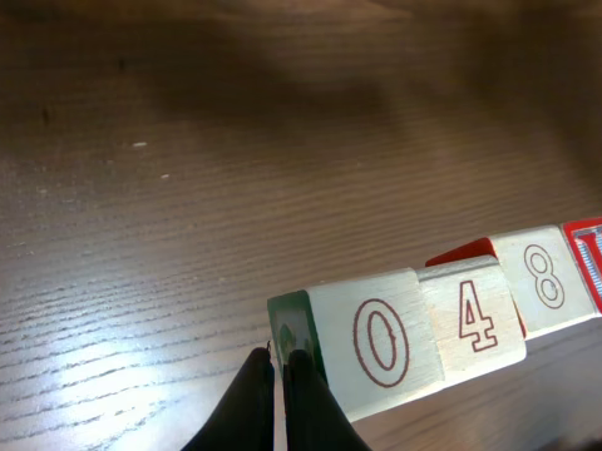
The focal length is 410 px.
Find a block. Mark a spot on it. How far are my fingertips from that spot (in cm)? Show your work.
Where the fingertips would meet: pixel (275, 370), depth ≈ 9.5 cm
Block: pixel (465, 286), depth ≈ 10.7 cm
Ahead = object depth - fingertip depth = 10.7 - 9.5 = 1.2 cm
Right of the fingertips ≈ 5.0 cm
Down from the fingertips ≈ -1.8 cm
Straight-line distance = √(ahead² + right² + down²) = √(1.2² + 5.0² + (-1.8)²) = 5.4 cm
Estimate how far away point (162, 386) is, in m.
0.20
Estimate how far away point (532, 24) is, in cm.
27.6
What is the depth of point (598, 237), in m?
0.13
